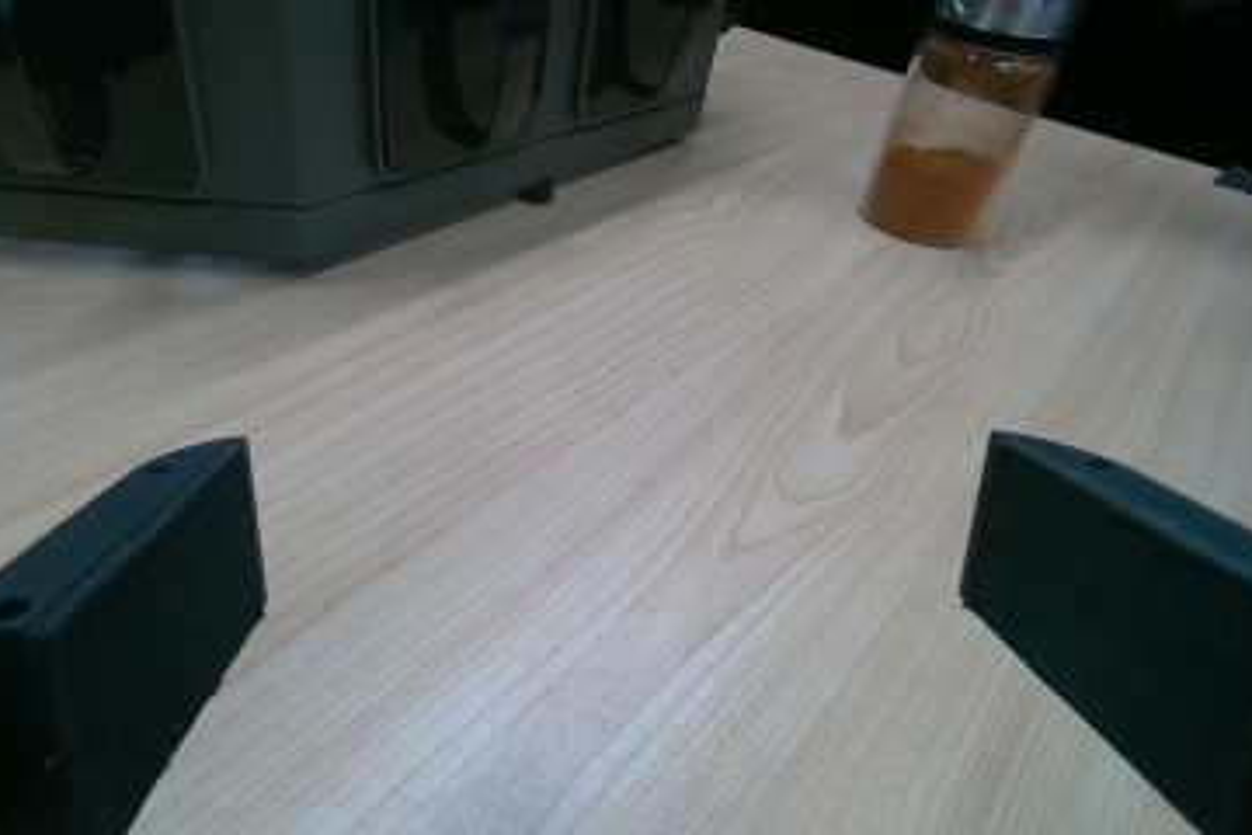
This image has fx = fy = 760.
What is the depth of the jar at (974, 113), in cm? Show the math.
Actual size ≈ 5.6 cm
Endpoints: (906, 84), (1027, 136)
Apparent size = sqrt((1027 - 906)^2 + (136 - 84)^2) = 132 px
Distance from the camera = focal length * actual size / apparent size = 760 * 5.6 / 132 = 32.2 cm
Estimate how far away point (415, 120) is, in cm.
26.6
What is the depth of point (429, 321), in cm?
26.9
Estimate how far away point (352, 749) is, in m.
0.147
